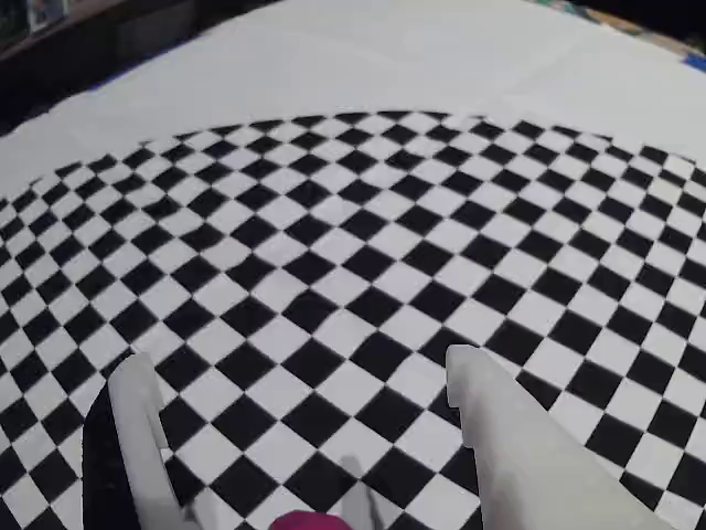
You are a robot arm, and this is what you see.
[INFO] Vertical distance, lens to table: 19.9 centimeters
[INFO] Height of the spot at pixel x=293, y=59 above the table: 0.0 centimeters
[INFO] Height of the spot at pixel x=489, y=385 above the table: 11.5 centimeters
